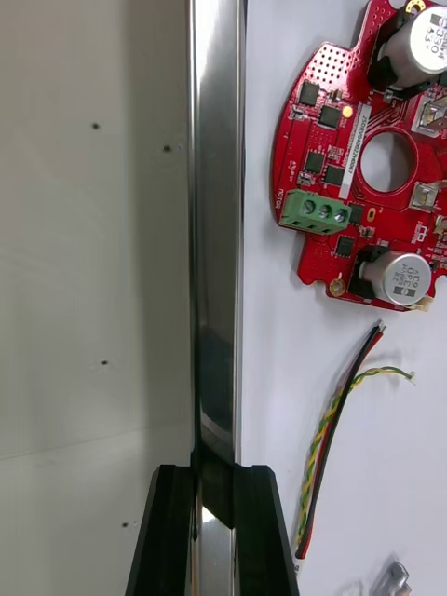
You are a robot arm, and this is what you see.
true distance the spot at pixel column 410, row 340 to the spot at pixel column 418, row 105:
8.9 centimetres.
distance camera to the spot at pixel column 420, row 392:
15.9 centimetres.
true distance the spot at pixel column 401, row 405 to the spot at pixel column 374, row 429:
1.6 centimetres.
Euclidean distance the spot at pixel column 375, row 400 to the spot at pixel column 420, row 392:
2.3 centimetres.
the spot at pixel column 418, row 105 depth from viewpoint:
12.7 centimetres.
